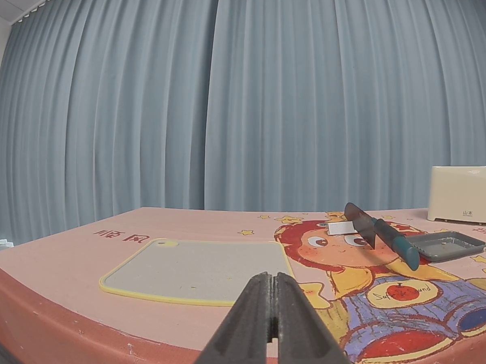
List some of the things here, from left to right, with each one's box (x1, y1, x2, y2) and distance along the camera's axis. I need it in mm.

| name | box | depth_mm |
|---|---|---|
| small white box | [327, 221, 356, 236] | 444 |
| knife with teal handle | [345, 202, 420, 271] | 363 |

